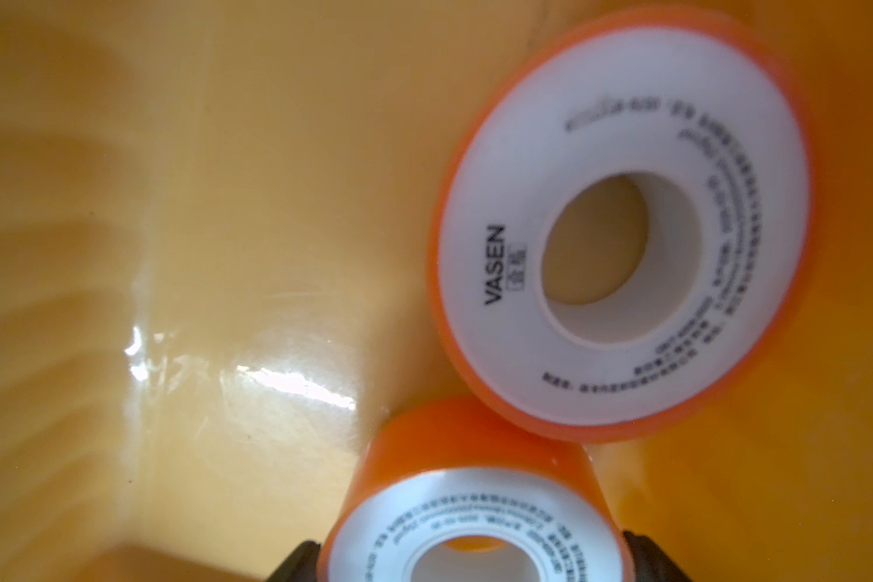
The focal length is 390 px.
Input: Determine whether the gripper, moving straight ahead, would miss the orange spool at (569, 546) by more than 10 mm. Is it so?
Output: Yes
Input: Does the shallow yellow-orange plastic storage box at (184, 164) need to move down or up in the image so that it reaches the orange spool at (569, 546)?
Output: Down
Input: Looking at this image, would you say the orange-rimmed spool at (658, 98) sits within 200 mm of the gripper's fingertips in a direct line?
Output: Yes
